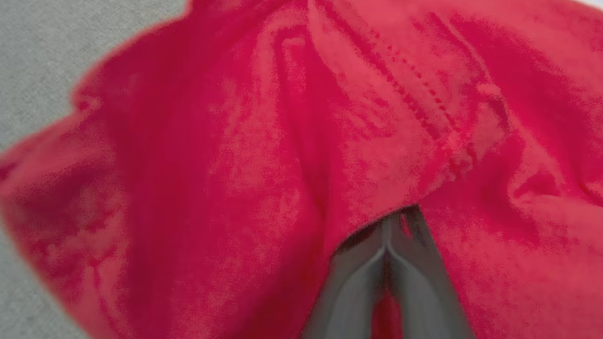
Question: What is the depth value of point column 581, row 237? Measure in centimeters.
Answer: 9 cm

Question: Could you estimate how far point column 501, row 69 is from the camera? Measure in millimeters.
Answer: 110 mm

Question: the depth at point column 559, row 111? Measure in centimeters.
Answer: 10 cm

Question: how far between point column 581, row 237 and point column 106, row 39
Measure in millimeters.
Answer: 240 mm

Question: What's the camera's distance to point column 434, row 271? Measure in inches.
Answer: 3 in

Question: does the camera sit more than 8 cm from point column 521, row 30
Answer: yes

